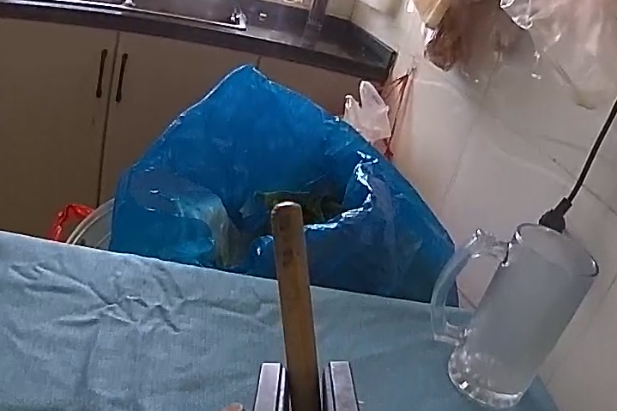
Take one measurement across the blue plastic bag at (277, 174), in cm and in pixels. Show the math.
Physical size ~ 38.5 cm
Edge pixels: (147, 152), (421, 199)
Size in the image = sqrt((421 - 147)**2 + (199 - 152)**2) = 278 px
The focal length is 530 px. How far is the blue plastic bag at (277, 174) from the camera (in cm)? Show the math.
Distance from the camera = focal length * physical size / size in the image = 530 * 38.5 / 278 = 73.4 cm
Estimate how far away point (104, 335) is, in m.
0.383
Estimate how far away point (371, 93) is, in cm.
113.7
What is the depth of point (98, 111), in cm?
129.3
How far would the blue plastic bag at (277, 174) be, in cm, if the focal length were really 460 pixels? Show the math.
Distance from the camera = focal length * physical size / size in the image = 460 * 38.5 / 278 = 63.7 cm
